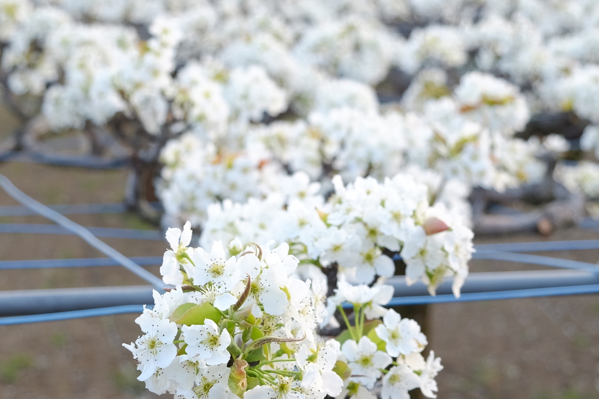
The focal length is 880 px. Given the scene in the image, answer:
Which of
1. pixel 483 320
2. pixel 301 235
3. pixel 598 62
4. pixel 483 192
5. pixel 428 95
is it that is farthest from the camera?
pixel 483 320

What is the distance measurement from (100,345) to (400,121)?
303 centimetres

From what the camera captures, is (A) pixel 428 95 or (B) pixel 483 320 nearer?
(A) pixel 428 95

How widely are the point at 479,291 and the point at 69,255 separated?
16.4ft

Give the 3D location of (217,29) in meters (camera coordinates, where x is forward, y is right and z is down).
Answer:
(5.21, -0.49, -1.01)

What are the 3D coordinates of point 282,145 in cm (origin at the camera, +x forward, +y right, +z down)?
(275, -5, -17)

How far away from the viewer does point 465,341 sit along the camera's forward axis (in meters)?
5.30

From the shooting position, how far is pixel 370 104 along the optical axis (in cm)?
305

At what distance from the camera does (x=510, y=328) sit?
18.1 ft

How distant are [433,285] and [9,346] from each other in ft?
13.3

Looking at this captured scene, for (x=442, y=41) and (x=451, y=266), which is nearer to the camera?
(x=451, y=266)

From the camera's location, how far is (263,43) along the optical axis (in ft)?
11.8

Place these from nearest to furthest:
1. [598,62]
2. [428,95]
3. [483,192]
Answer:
[483,192], [428,95], [598,62]

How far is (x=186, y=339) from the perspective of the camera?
1023 millimetres

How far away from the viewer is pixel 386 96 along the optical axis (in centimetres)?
547

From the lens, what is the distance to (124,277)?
5.97 metres

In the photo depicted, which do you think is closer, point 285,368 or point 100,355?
point 285,368

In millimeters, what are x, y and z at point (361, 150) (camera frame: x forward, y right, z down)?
(2446, 170, -136)

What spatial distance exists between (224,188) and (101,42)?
156 cm

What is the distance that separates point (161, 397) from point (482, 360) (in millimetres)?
1848

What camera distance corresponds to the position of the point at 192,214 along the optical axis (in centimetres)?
244

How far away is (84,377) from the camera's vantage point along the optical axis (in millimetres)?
4708

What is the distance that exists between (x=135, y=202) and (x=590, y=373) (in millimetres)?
3064
